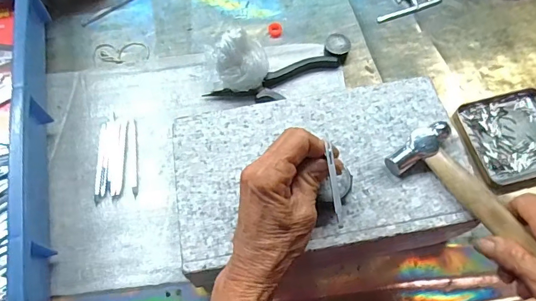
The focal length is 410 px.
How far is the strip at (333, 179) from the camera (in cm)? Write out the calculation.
Edge pixels: (327, 140), (341, 228)
Real size: about 6.0 cm
Size in the image = sqrt((341 - 327)^2 + (228 - 140)^2) = 89 px
Depth = focal length * real size / size in the image = 410 * 6.0 / 89 = 27.6 cm
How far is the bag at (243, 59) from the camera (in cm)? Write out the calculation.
Edge pixels: (240, 27), (240, 91)
Real size: about 7.0 cm
Size in the image = 91 - 27 = 64 px
Depth = focal length * real size / size in the image = 410 * 7.0 / 64 = 44.8 cm
